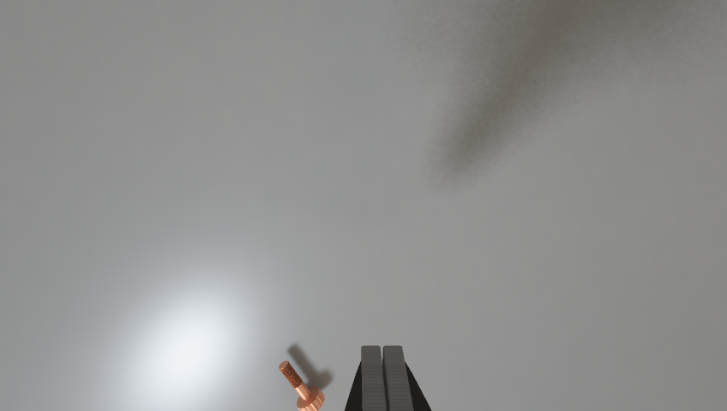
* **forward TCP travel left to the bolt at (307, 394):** 57 mm.
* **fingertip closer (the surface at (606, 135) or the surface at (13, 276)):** The surface at (606, 135).
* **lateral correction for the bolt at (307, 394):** Left.
